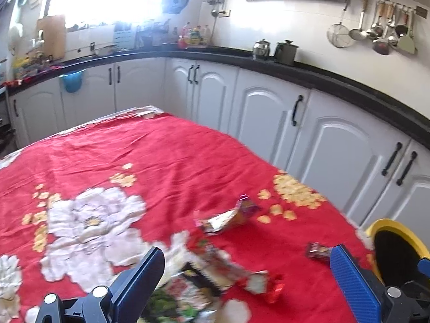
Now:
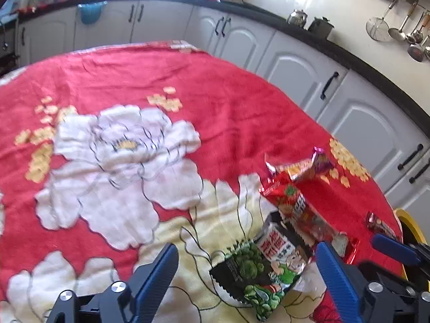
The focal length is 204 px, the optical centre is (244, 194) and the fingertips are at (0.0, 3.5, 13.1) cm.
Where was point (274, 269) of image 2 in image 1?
[180, 306]
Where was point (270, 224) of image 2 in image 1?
[178, 272]
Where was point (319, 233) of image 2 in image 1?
[236, 274]
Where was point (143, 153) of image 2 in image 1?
[103, 227]
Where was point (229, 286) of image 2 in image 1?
[148, 316]
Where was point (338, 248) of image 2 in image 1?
[256, 286]
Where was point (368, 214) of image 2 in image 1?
[309, 244]
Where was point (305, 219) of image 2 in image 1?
[218, 264]
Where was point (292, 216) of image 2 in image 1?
[212, 262]
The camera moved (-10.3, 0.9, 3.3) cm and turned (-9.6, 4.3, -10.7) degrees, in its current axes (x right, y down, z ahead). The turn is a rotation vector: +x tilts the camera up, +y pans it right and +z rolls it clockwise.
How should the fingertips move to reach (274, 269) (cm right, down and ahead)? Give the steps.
Match in image 1: (180, 306)
Lens distortion: too large to triangulate
Depth ≈ 12.8 cm
Right of the camera ≈ 2.0 cm
Down from the camera ≈ 5.0 cm
Offset = (right, down, depth) − fingertips = (2.0, 5.0, 12.8) − (0.0, 3.5, 13.1) = (2.0, 1.5, -0.3) cm
Is that point where the fingertips would close? maybe
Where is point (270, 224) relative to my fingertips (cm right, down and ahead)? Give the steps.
Match in image 1: (178, 272)
Lens distortion: too large to triangulate
Depth ≈ 13.9 cm
Right of the camera = (x − centre x) × depth ÷ focal length = (270 − 244) × 13.9 ÷ 204 = 1.8 cm
Down from the camera = (y − centre y) × depth ÷ focal length = (224 − 194) × 13.9 ÷ 204 = 2.0 cm
Offset = (right, down, depth) − fingertips = (1.8, 2.0, 13.9) − (0.0, 3.5, 13.1) = (1.8, -1.5, 0.8) cm
Is that point where the fingertips would close? maybe
